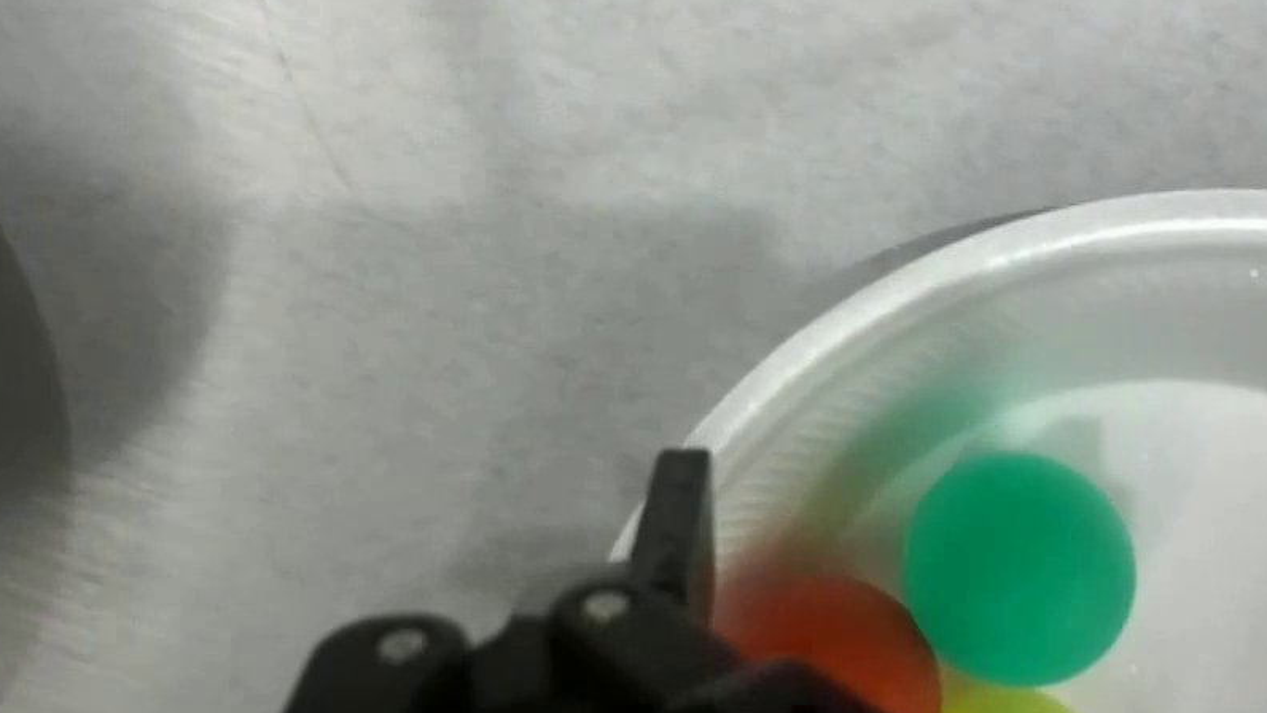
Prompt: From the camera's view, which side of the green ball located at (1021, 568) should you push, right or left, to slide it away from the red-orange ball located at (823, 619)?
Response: left

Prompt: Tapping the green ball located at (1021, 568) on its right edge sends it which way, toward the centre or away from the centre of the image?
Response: toward the centre

